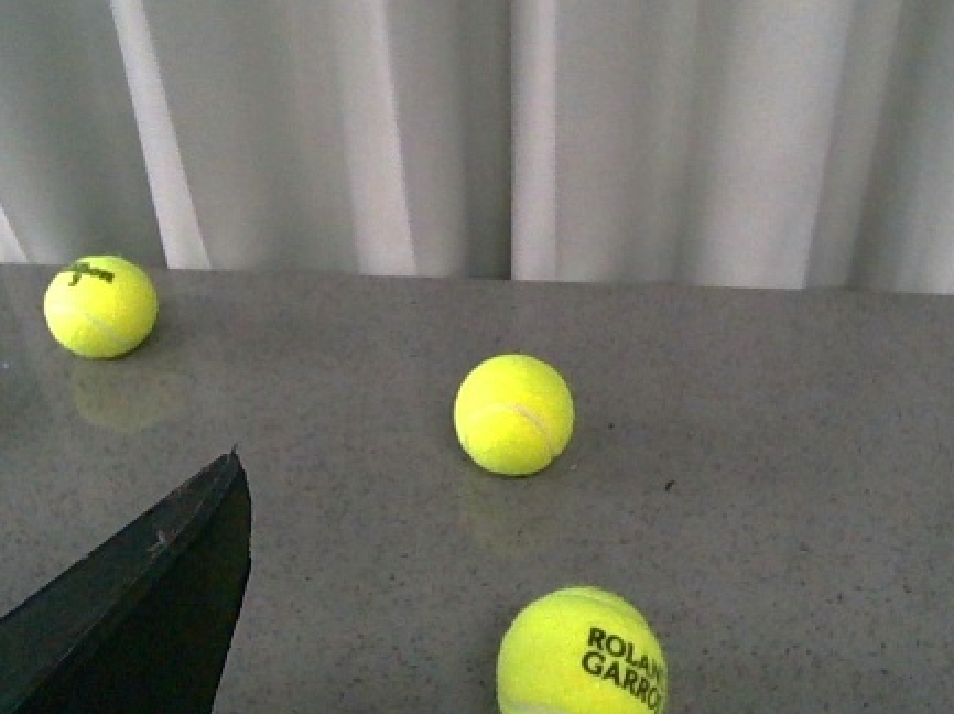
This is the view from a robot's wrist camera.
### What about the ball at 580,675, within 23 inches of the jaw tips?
yep

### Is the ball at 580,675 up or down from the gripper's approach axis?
down

